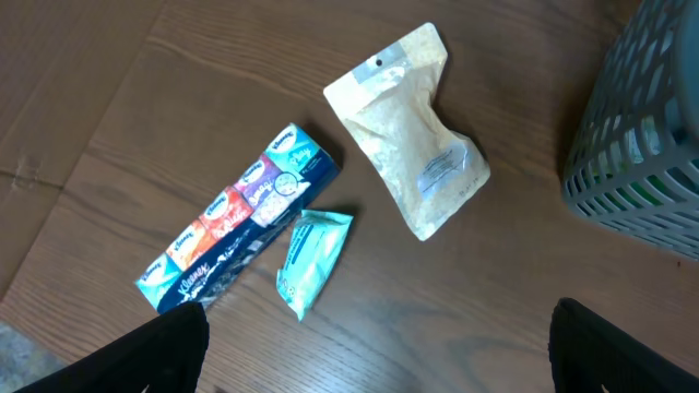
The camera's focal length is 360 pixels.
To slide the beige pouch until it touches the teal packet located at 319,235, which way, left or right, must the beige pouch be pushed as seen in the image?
left
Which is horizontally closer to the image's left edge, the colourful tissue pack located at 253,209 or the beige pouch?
the colourful tissue pack
